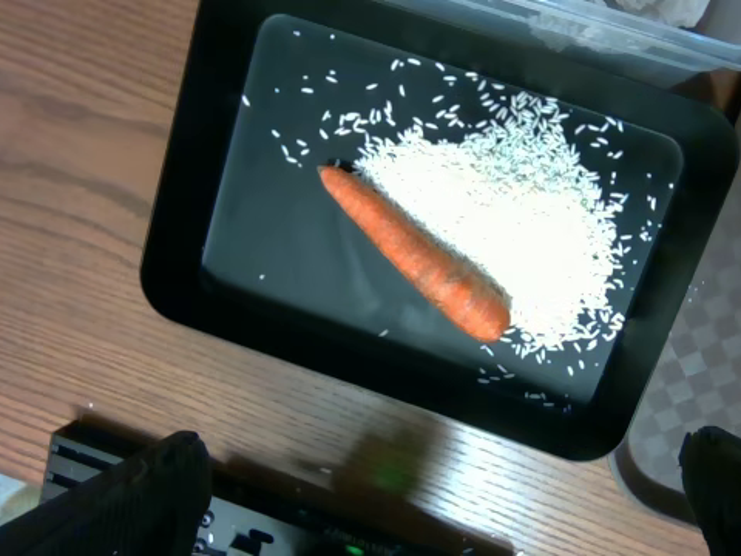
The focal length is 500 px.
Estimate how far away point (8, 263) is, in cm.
31.8
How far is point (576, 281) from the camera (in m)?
0.284
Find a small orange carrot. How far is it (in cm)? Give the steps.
Location: (454, 286)
Edge pixels: (319, 172), (503, 330)
Size in the image = √((503 − 319)² + (330 − 172)²) = 243 px
True size ≈ 13.5 cm
Depth = focal length × true size / size in the image = 500 × 13.5 / 243 = 27.8 cm
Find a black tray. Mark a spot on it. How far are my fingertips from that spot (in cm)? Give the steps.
Where the fingertips would meet: pixel (436, 457), depth ≈ 9.5 cm
Black tray: pixel (227, 229), depth ≈ 30.0 cm
Ahead = object depth − fingertip depth = 30.0 − 9.5 = 20.5 cm
Right of the fingertips ≈ -12.7 cm
Down from the fingertips ≈ -6.4 cm
Total distance = √(ahead² + right² + down²) = √(20.5² + (-12.7)² + (-6.4)²) = 24.9 cm
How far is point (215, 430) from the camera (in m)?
0.321
